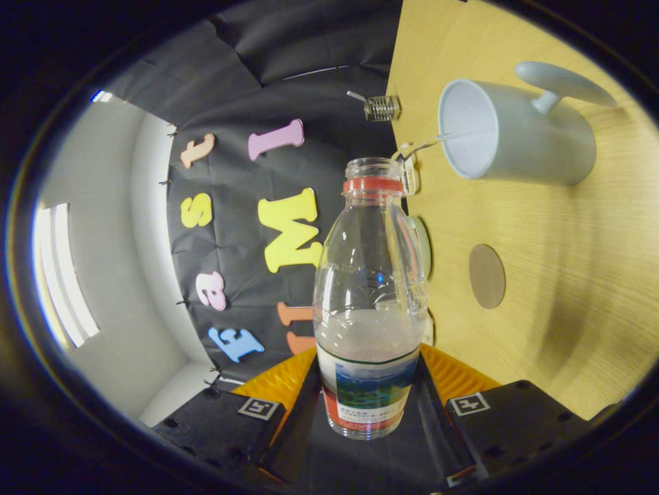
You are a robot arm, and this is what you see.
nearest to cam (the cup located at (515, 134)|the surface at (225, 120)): The cup located at (515, 134)
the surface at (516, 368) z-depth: 6 inches
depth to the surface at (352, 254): 4 inches
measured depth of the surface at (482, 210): 10 inches
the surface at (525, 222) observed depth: 6 inches
